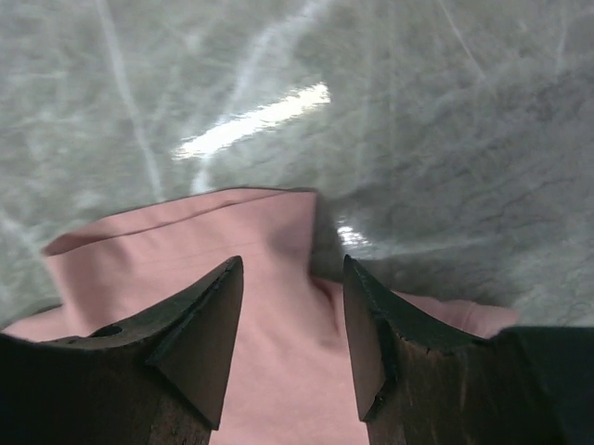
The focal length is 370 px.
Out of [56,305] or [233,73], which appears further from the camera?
[56,305]

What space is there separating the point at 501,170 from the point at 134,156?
6.68 inches

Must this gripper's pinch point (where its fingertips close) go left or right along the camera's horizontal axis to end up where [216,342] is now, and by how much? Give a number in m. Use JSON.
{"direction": "left", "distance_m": 0.020}

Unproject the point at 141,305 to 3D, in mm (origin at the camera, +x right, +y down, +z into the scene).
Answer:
(-96, 50, 214)

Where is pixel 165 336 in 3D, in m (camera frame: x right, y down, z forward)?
(-0.028, 0.023, 0.074)

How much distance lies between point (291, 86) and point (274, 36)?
2.0 centimetres

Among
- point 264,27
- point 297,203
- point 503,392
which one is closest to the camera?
point 503,392

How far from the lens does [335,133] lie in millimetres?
151

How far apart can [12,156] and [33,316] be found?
0.12m

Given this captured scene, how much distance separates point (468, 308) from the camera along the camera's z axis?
0.484 ft

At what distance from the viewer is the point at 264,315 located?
0.18 metres

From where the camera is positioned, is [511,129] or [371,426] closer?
[371,426]

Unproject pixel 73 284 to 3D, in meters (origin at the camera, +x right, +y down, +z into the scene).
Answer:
(-0.128, 0.035, 0.200)

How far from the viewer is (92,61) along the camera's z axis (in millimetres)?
172

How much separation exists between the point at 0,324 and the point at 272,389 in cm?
24.1

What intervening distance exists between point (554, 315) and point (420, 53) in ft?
0.40

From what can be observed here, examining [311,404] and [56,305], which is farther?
[56,305]

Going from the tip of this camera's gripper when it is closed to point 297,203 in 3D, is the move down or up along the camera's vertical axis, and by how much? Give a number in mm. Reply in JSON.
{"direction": "up", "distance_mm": 26}

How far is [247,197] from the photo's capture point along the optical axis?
175 mm

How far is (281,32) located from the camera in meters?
0.14

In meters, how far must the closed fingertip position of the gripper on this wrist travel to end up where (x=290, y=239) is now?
0.02

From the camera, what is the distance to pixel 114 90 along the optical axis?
17.4 cm

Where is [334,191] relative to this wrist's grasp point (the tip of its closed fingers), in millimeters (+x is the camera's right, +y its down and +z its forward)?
(19, -31, 12)

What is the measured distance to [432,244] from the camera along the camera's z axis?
0.16m

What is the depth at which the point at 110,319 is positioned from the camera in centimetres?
21.5

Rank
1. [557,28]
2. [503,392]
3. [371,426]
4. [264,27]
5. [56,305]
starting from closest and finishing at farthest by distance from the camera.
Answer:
[503,392], [371,426], [557,28], [264,27], [56,305]

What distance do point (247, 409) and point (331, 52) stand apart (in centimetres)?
19.4
